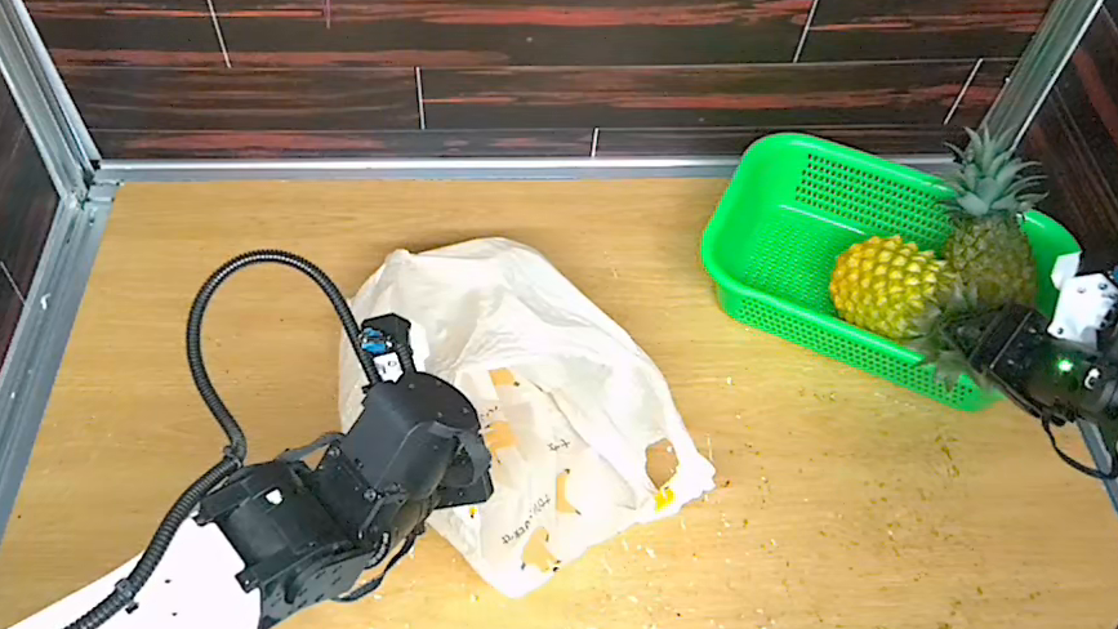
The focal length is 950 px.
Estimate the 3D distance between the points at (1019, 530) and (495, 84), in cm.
74.0
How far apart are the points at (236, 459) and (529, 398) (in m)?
0.456
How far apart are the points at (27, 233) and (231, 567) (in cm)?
80.4
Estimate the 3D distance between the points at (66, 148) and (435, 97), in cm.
47.5
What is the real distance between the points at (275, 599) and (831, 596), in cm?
58.8
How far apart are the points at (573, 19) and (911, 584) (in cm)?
67.8
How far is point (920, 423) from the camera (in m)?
1.006
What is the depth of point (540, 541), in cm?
87.0
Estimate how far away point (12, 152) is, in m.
1.132
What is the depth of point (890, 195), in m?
1.112
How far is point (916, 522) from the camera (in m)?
0.933
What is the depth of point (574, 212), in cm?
119.4
